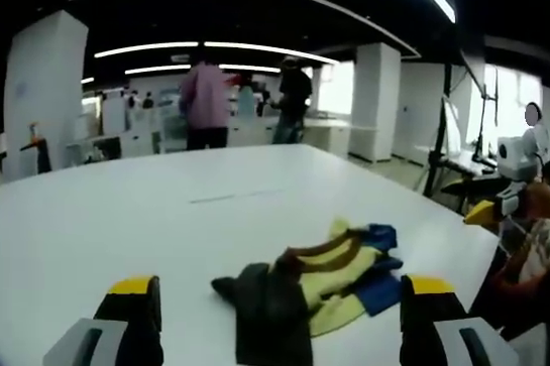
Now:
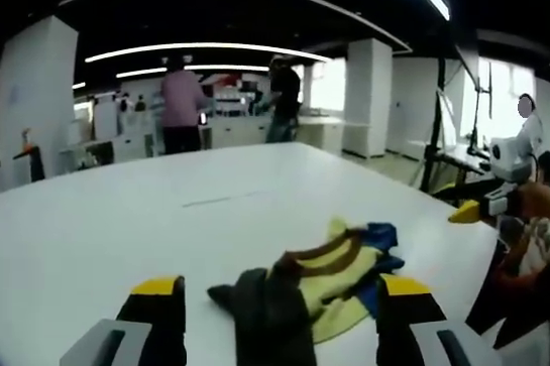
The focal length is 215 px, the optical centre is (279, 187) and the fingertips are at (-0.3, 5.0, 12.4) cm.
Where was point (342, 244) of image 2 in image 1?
[343, 243]
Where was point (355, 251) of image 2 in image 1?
[355, 250]
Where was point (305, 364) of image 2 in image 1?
[301, 356]
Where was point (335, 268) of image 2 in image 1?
[335, 266]
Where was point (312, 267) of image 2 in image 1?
[313, 264]
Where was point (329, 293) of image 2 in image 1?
[328, 289]
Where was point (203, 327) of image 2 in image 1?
[205, 318]
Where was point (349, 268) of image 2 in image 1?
[349, 266]
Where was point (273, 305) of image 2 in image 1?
[274, 299]
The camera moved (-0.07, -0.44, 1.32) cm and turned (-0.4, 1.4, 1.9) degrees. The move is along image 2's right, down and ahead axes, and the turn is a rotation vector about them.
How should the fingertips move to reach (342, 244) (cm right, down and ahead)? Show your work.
Match in image 1: (343, 243)
Lens distortion: small
Corrected for the turn = (343, 243) rotated by (0.4, -1.4, -1.9) degrees = (339, 239)
Shift in y = 239 - 244 = -5 px, too small to triangulate
Estimated depth ~ 33.4 cm
Right of the camera ~ 10.3 cm
Down from the camera ~ 9.3 cm
Offset = (right, down, depth) - fingertips = (10.3, 9.3, 33.4) - (-0.3, 5.0, 12.4) = (10.6, 4.3, 21.0) cm
Is that point where the fingertips would close? no
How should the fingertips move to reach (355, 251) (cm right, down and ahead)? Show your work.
Match in image 1: (355, 250)
Lens distortion: small
Corrected for the turn = (355, 250) rotated by (0.4, -1.4, -1.9) degrees = (351, 245)
Shift in y = 245 - 251 = -6 px, too small to triangulate
Estimated depth ~ 31.6 cm
Right of the camera ~ 12.1 cm
Down from the camera ~ 10.2 cm
Offset = (right, down, depth) - fingertips = (12.1, 10.2, 31.6) - (-0.3, 5.0, 12.4) = (12.4, 5.2, 19.2) cm
Is that point where the fingertips would close? no
